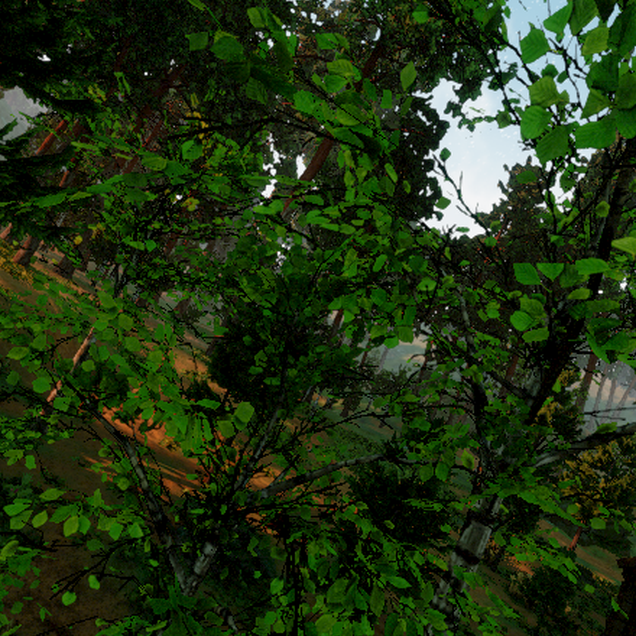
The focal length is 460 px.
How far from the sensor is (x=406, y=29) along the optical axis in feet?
104

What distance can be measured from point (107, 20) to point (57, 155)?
8.41 ft

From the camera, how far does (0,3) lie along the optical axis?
8292 millimetres

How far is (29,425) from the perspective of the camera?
606 inches

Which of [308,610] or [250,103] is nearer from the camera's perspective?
[308,610]

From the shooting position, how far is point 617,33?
313 cm

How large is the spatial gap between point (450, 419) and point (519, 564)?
27.5 metres

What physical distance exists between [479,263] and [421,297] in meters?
51.9

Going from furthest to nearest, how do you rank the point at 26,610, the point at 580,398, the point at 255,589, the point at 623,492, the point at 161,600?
the point at 580,398, the point at 623,492, the point at 255,589, the point at 26,610, the point at 161,600

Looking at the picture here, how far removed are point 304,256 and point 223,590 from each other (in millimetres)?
9330

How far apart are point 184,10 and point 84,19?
2381cm

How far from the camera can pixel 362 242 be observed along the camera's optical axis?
968cm

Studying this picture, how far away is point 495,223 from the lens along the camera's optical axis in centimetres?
688

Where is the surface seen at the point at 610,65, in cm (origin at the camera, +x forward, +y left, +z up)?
(331, -219, 189)

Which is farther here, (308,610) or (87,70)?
(87,70)

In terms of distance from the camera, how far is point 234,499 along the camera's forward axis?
15.7 feet

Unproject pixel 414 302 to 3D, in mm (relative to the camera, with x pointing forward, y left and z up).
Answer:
(5934, -1260, 206)

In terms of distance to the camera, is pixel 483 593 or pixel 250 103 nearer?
pixel 483 593

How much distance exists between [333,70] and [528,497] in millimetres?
4533

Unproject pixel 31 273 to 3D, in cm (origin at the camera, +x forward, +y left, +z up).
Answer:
(2493, 1507, 238)

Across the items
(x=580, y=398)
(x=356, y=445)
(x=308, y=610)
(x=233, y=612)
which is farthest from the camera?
(x=580, y=398)

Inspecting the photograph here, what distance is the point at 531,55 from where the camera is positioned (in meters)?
4.08

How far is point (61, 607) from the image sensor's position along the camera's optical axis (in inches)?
345
